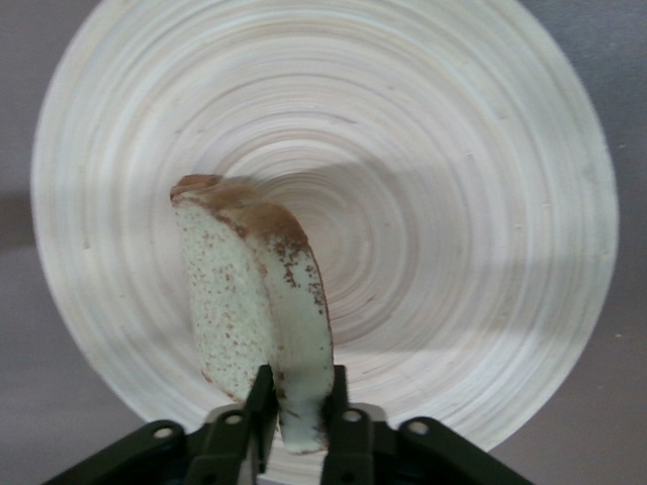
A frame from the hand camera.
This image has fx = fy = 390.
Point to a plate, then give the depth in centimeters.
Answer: (456,203), 20.3 cm
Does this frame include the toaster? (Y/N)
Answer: N.
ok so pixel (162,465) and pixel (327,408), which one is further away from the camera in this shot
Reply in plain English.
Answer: Checking pixel (162,465) against pixel (327,408), the farther from the camera turns out to be pixel (327,408).
